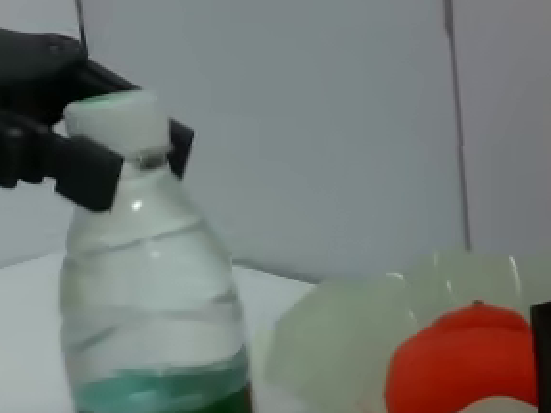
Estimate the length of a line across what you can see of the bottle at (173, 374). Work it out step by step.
True size ≈ 5.7 cm
Opposite edges: (74, 391), (246, 363)
Apparent size = √((246 - 74)² + (391 - 363)²) = 174 px
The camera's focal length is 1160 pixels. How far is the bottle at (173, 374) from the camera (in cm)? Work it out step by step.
Distance = focal length × true size / apparent size = 1160 × 5.7 / 174 = 38.0 cm
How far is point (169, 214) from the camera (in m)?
0.370
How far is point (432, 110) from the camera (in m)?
0.674
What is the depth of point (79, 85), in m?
0.401
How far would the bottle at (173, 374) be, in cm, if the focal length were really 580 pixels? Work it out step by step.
Distance = focal length × true size / apparent size = 580 × 5.7 / 174 = 19.0 cm
